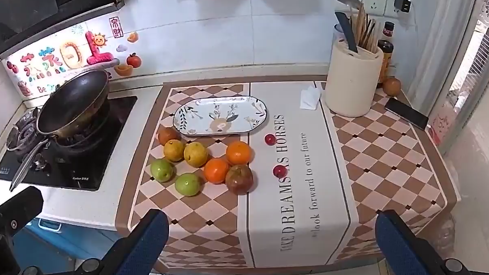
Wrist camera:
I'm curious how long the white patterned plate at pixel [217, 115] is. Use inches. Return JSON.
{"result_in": 11.0}

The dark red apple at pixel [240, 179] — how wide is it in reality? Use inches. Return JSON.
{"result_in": 2.5}

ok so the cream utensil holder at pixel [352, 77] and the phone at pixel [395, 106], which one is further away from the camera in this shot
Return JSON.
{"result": "phone"}

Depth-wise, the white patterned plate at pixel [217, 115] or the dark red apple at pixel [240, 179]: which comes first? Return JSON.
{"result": "dark red apple"}

